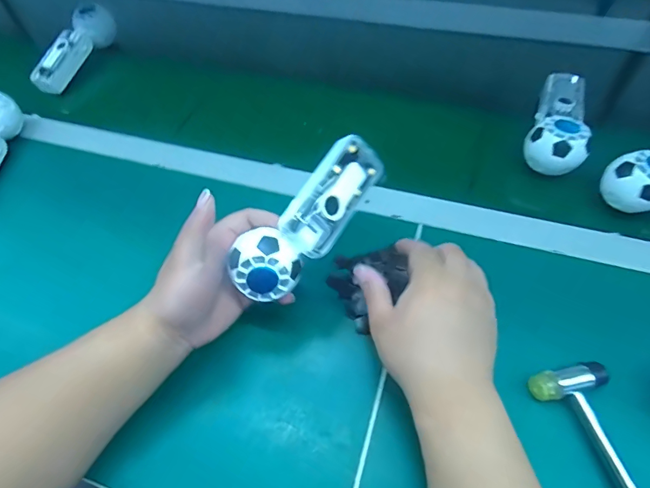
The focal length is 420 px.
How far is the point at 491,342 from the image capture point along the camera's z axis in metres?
0.335

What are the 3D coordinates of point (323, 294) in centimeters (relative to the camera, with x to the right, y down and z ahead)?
(-0.2, 5.3, 43.4)

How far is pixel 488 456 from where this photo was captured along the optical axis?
27.6 centimetres

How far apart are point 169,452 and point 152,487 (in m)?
0.030

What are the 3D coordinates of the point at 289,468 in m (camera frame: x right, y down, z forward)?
(-0.032, 0.198, 0.355)

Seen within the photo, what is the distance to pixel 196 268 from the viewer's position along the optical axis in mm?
323

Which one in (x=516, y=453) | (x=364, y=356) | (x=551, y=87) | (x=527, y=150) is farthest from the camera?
(x=551, y=87)

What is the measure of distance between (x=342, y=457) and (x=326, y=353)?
0.095 metres

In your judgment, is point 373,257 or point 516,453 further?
point 373,257

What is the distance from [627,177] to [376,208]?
25.6 cm

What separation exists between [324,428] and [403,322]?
13.0 centimetres

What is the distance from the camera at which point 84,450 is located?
0.325 metres

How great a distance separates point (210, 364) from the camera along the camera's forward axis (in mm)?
393

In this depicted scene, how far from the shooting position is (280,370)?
397 mm

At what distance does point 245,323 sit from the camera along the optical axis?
41.2 centimetres

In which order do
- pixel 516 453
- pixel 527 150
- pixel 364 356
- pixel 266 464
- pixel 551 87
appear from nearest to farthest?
pixel 516 453
pixel 266 464
pixel 364 356
pixel 527 150
pixel 551 87

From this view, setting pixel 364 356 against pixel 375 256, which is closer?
pixel 364 356

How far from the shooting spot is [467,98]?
2.004 feet

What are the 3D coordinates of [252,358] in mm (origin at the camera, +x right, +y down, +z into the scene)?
(-72, 113, 400)

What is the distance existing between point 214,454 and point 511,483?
0.242 metres

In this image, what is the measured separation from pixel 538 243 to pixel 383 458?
0.273 metres

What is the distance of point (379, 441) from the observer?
14.05 inches

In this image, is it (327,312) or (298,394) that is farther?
(327,312)
